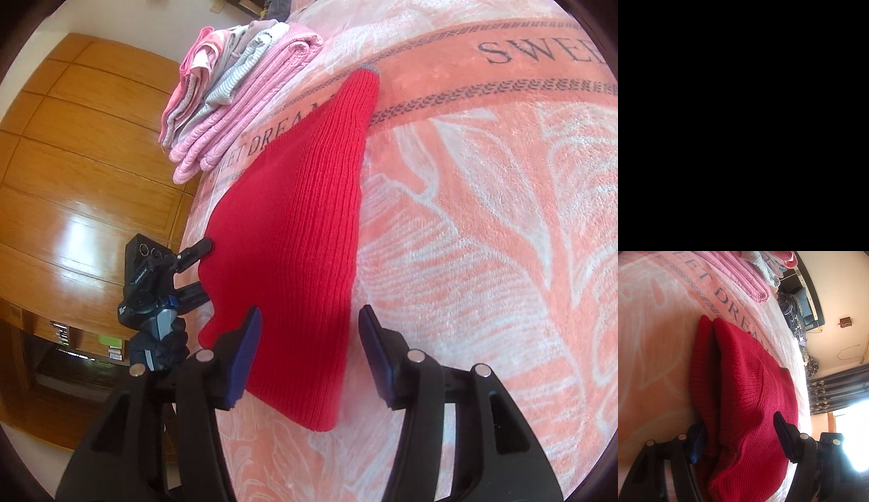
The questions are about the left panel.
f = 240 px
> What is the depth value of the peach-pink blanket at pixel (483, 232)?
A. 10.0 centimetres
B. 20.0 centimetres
A
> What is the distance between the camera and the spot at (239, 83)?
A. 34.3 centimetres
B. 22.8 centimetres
A
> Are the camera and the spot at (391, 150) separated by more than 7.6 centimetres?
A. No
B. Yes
B
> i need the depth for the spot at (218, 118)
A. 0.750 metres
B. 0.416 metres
B
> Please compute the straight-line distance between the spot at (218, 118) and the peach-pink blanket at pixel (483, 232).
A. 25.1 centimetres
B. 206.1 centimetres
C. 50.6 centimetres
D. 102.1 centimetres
C
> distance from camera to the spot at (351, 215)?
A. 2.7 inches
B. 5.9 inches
B
